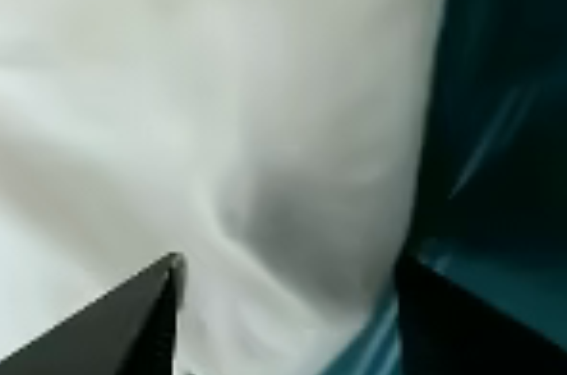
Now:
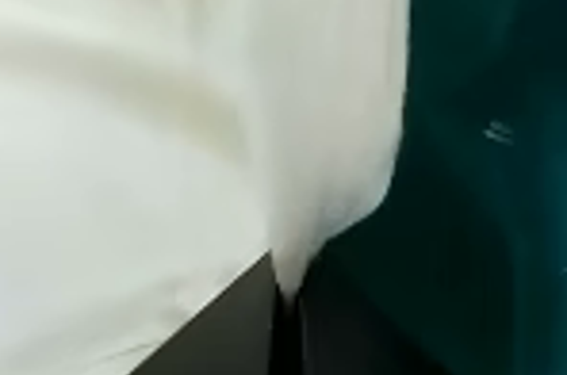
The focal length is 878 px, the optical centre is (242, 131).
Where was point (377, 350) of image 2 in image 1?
on the gripper
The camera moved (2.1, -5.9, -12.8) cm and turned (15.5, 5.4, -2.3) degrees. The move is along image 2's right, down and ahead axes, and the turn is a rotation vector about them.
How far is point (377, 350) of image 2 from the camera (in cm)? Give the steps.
In image 1: it moves with the camera, so can't triangulate
Depth by eye ≈ 14.1 cm
